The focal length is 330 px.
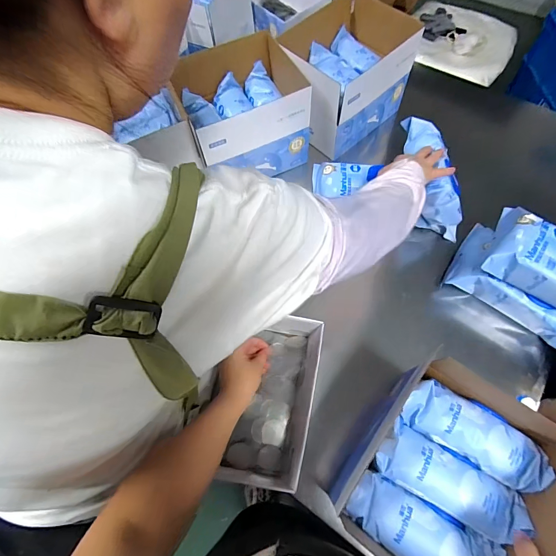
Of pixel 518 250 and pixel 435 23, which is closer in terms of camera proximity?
pixel 518 250

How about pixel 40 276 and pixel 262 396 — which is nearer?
pixel 40 276

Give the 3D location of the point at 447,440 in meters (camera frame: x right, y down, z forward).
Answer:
(0.239, 0.229, 0.472)

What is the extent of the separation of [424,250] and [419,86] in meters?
0.63

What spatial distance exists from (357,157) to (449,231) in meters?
0.30

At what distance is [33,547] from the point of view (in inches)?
17.32

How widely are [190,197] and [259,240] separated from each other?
0.06 meters

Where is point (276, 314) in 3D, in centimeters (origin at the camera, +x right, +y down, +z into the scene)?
(-0.1, 3.3, 30.3)

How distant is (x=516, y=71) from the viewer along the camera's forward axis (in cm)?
147.5

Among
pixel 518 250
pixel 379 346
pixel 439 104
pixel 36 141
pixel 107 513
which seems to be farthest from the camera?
pixel 439 104

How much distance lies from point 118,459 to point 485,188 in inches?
86.46

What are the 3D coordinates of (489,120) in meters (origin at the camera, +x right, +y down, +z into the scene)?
(1.087, -0.808, 1.718)

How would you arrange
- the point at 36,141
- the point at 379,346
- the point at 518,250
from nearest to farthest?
1. the point at 36,141
2. the point at 518,250
3. the point at 379,346

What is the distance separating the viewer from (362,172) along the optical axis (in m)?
0.71

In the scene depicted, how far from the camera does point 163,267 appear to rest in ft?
0.65

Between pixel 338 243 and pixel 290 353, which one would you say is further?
pixel 290 353

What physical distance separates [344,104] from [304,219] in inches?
19.77

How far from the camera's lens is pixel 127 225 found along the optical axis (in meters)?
0.19

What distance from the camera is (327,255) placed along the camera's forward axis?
323 mm

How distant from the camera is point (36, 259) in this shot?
0.17 meters

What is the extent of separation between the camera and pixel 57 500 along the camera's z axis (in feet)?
1.29

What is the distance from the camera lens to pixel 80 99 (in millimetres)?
174
